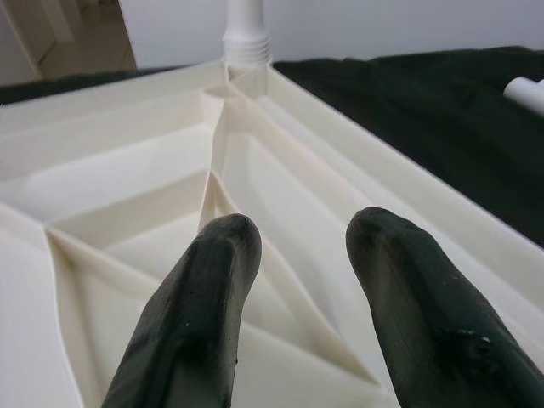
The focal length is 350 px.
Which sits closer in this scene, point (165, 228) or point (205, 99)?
point (165, 228)

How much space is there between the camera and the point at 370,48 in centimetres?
43.0

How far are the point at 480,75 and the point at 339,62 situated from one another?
166 mm

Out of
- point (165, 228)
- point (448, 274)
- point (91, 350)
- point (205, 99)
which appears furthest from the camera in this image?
point (205, 99)

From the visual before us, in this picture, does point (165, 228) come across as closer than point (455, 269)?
No

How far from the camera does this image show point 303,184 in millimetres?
242

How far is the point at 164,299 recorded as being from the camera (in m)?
0.064

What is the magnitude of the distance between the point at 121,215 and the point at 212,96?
0.448 feet

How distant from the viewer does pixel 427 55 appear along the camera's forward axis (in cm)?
44.1

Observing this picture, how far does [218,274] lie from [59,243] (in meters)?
0.147

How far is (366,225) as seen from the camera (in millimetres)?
91

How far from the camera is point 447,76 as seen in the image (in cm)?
40.0

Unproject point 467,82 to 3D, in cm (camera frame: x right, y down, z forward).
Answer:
(22.3, -13.6, 38.7)

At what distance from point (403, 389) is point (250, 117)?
24.9 cm

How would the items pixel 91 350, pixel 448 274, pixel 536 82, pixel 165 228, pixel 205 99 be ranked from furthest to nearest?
pixel 536 82 → pixel 205 99 → pixel 165 228 → pixel 91 350 → pixel 448 274

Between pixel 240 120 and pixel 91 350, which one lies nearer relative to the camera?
pixel 91 350

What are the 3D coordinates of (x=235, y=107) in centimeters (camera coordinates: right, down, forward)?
(-3.1, -7.9, 29.2)

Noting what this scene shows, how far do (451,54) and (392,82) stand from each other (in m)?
0.122

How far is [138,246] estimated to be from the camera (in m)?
0.191

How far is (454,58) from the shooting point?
433 millimetres

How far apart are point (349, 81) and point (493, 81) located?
0.535 feet

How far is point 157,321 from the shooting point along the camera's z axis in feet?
0.198

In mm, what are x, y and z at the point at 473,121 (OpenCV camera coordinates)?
(194, -77, 327)
